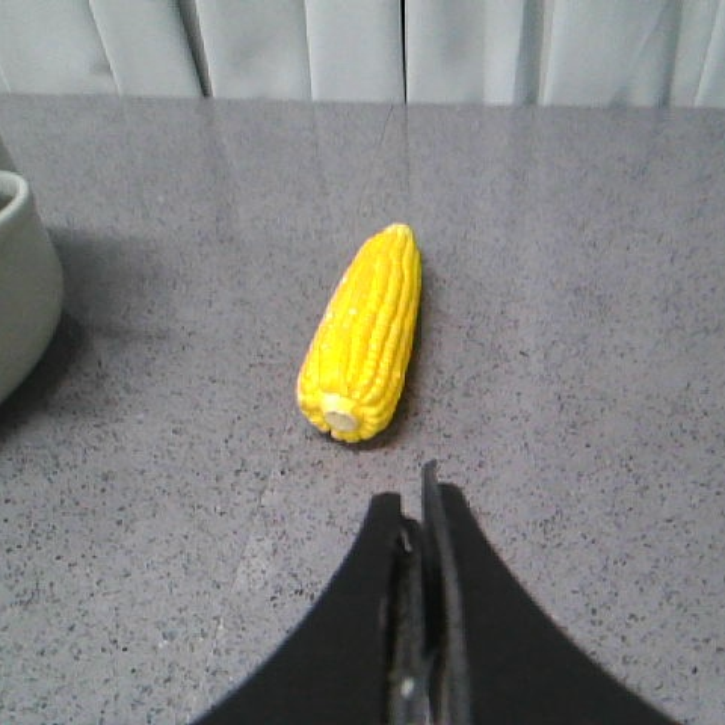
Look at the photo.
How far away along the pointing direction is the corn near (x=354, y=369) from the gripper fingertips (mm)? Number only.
232

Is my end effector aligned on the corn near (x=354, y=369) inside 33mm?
No.

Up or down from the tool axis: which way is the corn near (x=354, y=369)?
down

